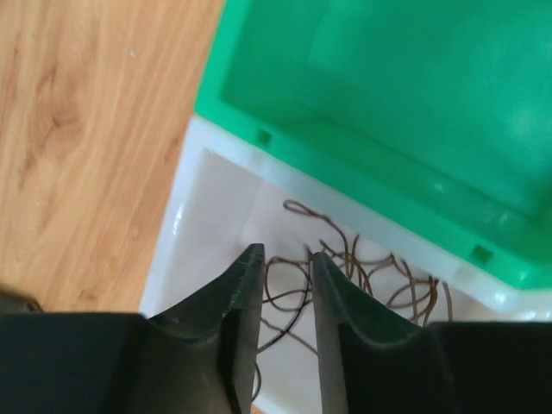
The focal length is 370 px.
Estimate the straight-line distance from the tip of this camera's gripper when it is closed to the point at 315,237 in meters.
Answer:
0.08

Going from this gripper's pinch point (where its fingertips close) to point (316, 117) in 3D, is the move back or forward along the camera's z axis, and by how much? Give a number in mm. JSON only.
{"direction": "forward", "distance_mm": 45}

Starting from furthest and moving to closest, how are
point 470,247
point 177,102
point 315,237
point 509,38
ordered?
point 177,102 → point 315,237 → point 509,38 → point 470,247

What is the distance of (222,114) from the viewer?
149 millimetres

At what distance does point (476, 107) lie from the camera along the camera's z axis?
0.578 feet

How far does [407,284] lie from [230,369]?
6.15 inches

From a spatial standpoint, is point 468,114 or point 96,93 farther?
point 96,93

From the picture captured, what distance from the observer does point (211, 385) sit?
0.06 metres

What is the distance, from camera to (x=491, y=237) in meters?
0.12

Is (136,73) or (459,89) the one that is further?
(136,73)

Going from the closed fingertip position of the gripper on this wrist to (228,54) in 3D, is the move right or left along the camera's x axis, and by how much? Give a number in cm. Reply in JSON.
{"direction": "left", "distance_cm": 2.3}

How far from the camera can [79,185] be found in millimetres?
316

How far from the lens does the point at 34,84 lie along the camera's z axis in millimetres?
308

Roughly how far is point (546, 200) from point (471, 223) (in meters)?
0.07

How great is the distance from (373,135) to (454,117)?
0.132 feet

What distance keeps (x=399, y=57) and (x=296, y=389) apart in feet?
0.58

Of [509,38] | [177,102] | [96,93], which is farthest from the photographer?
[96,93]

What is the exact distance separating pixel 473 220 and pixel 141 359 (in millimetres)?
128

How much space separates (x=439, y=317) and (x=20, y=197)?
0.37m

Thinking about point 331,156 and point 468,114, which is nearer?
point 331,156

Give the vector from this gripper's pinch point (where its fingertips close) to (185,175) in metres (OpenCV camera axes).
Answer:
(-0.044, -0.034, 0.017)

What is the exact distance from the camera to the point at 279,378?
19.5 centimetres

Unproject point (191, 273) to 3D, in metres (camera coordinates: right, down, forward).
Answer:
(-0.047, 0.037, 0.207)

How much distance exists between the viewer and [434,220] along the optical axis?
0.12 metres

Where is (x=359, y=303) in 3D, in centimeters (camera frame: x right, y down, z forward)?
(2.0, 2.4, 9.0)

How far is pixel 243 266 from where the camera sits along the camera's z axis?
11.9 centimetres

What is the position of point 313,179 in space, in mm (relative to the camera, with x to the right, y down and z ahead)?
(14, -10, 141)
